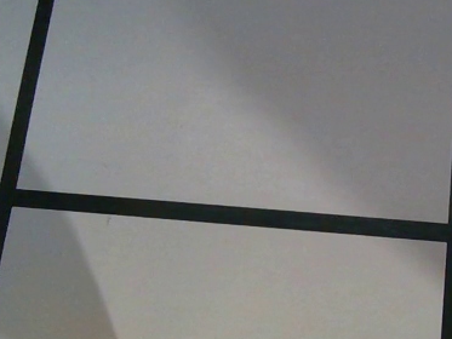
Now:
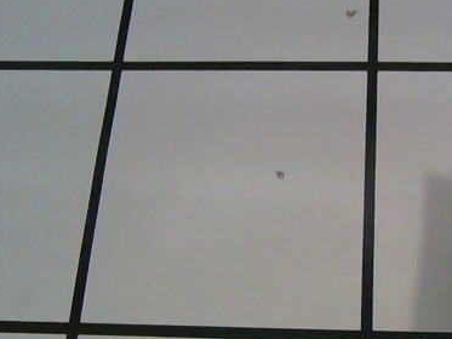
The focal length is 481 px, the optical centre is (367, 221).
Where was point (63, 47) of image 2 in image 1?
out of view
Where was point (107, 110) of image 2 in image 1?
out of view
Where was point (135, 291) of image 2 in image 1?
[102, 146]
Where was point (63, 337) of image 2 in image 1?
out of view
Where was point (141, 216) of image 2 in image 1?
[114, 36]
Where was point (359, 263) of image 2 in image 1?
[448, 123]
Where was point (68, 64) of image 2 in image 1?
out of view
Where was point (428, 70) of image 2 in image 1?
out of view
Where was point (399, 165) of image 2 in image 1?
out of view
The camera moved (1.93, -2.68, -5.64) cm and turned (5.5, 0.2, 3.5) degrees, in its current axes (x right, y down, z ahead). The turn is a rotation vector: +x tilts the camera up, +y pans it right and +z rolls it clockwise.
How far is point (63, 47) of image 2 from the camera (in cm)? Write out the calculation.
In image 1: out of view, so can't triangulate
Estimated depth ≈ 18.9 cm
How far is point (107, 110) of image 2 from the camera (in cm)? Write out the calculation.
In image 1: out of view, so can't triangulate
Estimated depth ≈ 18.1 cm
